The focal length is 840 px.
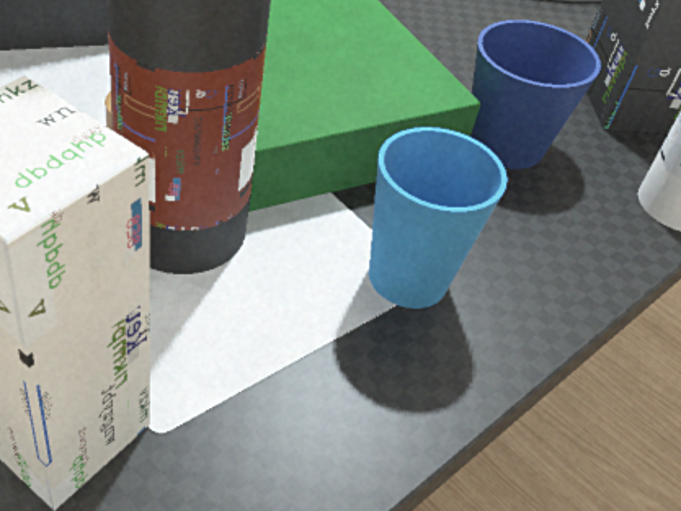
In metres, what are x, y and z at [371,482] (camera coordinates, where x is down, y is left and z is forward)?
(0.120, -0.016, 0.456)

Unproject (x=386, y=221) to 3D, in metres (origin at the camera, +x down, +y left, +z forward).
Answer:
(-0.020, -0.026, 0.500)

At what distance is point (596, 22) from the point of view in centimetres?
73.8

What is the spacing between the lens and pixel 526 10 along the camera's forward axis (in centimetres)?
84.0

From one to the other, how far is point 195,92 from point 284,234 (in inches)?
6.38

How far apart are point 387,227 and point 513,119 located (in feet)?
0.571

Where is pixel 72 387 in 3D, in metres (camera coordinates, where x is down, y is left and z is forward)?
(0.059, 0.118, 0.364)

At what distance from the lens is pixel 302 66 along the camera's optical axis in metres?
0.619

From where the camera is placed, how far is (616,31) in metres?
0.701

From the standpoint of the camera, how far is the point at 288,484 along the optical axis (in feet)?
1.466

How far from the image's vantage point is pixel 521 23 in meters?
0.651

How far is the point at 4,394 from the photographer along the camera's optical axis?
36.4 centimetres

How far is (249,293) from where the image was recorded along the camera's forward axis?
532 millimetres

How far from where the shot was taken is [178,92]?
1.417 ft
